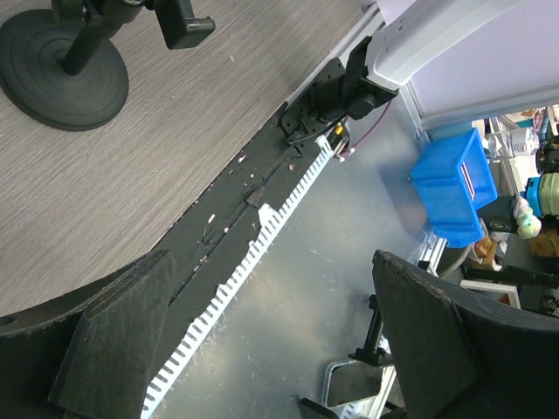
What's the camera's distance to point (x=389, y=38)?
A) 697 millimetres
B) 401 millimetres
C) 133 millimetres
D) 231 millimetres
B) 401 millimetres
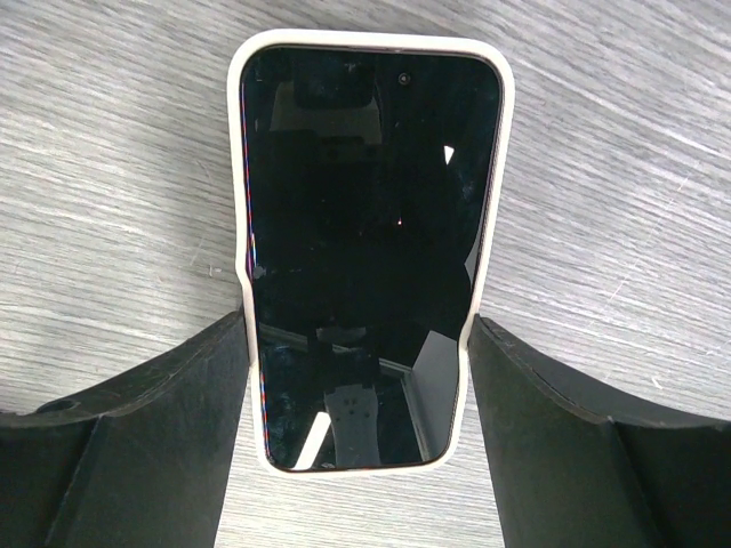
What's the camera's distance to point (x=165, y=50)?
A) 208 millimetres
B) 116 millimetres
B) 116 millimetres
